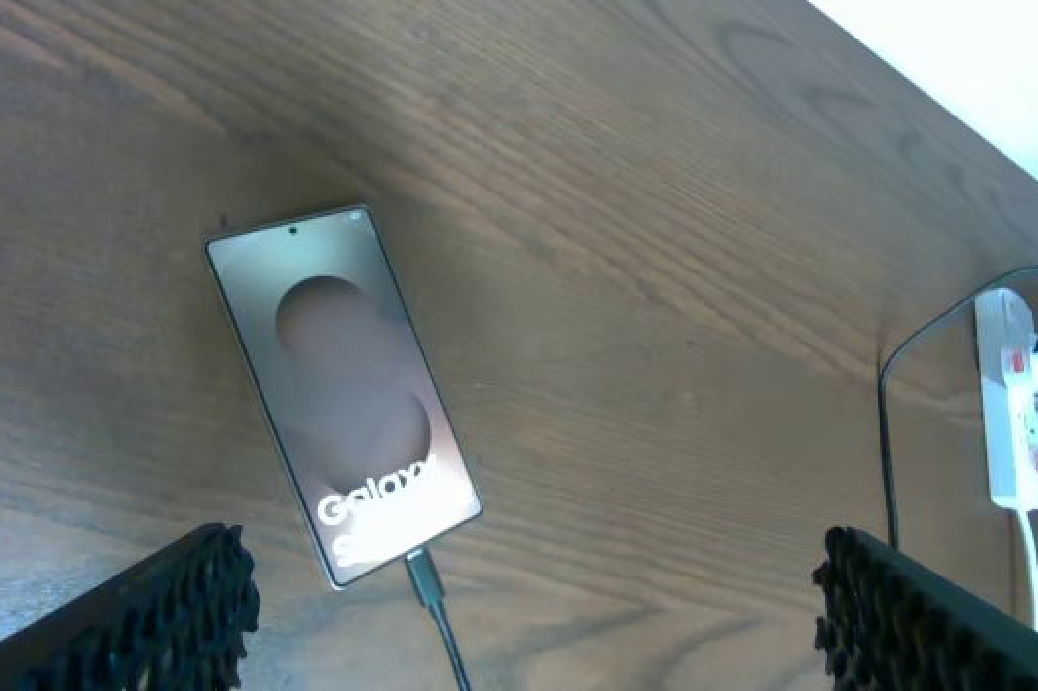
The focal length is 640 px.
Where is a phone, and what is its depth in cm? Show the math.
Position in the image: (306, 285)
Edge pixels: (283, 223), (409, 551)
Size in the image = sqrt((409 - 283)^2 + (551 - 223)^2) = 351 px
Real size ≈ 16.0 cm
Distance = focal length * real size / size in the image = 640 * 16.0 / 351 = 29.2 cm
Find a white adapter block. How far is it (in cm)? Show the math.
Position in the image: (1023, 376)
Edge pixels: (1017, 295), (1036, 507)
Size in the image = sqrt((1036 - 1017)^2 + (507 - 295)^2) = 213 px
Real size ≈ 20.2 cm
Distance = focal length * real size / size in the image = 640 * 20.2 / 213 = 60.7 cm
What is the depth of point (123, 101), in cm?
27.4
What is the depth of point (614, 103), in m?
0.429
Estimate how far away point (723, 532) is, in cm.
40.1
